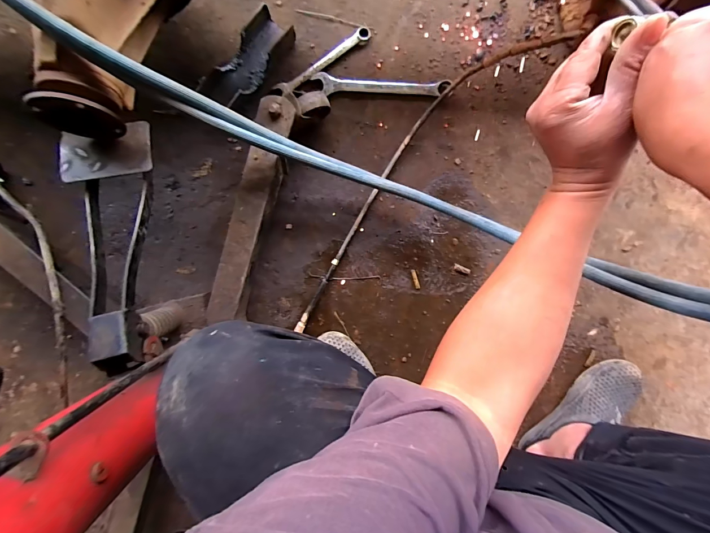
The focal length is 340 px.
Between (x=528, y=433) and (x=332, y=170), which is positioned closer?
(x=332, y=170)

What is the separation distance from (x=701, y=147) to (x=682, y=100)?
3.9cm

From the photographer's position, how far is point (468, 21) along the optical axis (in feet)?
1.991

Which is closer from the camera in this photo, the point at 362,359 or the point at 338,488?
the point at 338,488

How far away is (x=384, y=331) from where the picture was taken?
641 millimetres

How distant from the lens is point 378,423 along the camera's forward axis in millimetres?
256

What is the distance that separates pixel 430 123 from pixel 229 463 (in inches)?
23.54

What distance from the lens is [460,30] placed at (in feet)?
1.995

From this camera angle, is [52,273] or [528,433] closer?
[52,273]

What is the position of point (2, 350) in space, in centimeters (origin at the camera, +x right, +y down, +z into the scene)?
(-65.2, 15.6, 62.1)

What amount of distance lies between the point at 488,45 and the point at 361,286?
496 mm

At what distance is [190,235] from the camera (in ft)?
1.965

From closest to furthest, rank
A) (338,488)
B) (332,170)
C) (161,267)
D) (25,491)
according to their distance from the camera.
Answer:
(338,488), (25,491), (332,170), (161,267)

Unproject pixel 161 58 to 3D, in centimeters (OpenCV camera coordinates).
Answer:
(-33.0, -35.4, 57.5)

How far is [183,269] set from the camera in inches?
23.94

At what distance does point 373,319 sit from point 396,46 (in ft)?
1.634

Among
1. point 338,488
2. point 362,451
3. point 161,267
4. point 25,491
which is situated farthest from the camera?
point 161,267

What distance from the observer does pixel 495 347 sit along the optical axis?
0.999 ft

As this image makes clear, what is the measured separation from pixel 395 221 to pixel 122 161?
0.441 m

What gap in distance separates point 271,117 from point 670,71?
18.40 inches

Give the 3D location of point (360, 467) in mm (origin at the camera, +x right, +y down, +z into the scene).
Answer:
(3, 126, 209)

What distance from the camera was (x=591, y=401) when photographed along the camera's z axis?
0.599 m

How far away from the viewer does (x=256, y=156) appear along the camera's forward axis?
0.539 meters
